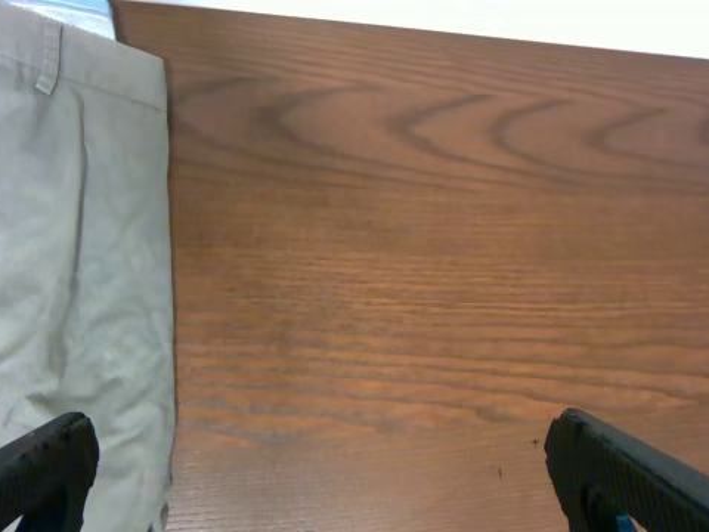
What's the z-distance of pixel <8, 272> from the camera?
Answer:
27.3 centimetres
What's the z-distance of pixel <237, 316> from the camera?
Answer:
34.4 centimetres
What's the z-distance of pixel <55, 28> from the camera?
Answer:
31.7 centimetres
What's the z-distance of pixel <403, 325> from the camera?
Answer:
37.7 centimetres
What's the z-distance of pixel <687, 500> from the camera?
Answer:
6.4 centimetres
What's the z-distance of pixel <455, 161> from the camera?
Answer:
42.6 centimetres
